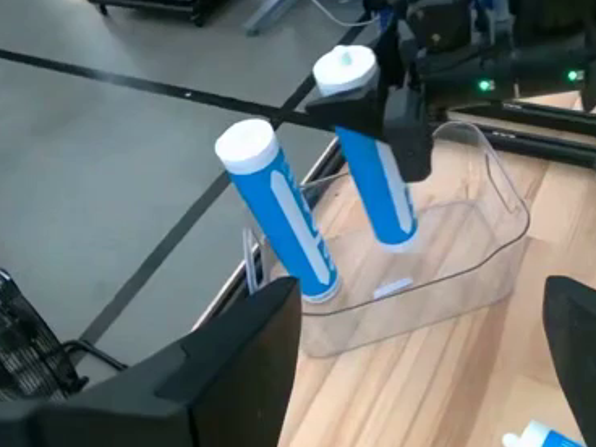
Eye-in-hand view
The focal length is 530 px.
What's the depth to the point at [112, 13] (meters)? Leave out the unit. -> 3.336
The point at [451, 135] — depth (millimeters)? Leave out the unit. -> 644
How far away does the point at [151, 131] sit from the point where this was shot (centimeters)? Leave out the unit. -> 243.4
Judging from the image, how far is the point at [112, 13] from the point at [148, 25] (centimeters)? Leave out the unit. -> 38.4
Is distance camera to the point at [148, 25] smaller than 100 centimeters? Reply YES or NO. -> NO
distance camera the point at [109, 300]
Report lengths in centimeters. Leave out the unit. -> 188.3
